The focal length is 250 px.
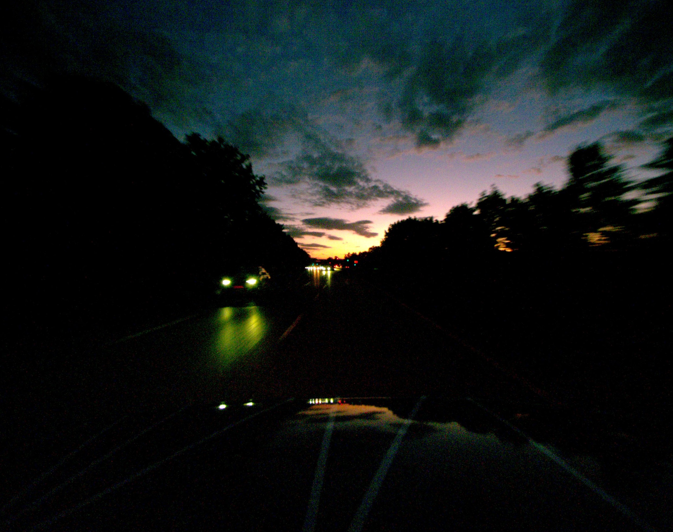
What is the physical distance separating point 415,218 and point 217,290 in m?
51.4

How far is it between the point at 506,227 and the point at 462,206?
23.5 feet

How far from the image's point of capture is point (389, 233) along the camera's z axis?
64667mm

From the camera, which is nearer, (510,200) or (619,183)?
(619,183)

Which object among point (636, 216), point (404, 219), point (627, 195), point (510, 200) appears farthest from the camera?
point (404, 219)

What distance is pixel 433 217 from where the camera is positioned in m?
52.3

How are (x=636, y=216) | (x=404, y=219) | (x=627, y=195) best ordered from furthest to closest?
(x=404, y=219)
(x=627, y=195)
(x=636, y=216)

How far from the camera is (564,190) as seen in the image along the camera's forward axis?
1893 centimetres

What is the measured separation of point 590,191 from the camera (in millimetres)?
18362

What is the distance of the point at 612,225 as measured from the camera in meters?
19.5

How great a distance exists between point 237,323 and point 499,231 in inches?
1222

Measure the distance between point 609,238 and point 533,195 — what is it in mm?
9038

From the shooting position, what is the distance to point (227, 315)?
29.1 ft

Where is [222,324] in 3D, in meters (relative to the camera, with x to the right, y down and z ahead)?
(-3.44, 1.74, 7.64)

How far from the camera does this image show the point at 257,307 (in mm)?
10554

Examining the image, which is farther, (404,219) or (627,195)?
(404,219)

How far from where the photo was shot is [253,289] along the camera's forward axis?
13.1 m

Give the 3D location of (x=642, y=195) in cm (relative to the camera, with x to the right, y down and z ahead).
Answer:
(1695, -390, 1409)

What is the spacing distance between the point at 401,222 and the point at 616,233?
46.3 meters

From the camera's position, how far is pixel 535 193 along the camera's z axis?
80.0ft

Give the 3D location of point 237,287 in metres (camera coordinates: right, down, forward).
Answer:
(-4.98, 1.11, 12.82)

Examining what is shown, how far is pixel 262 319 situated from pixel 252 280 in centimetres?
552
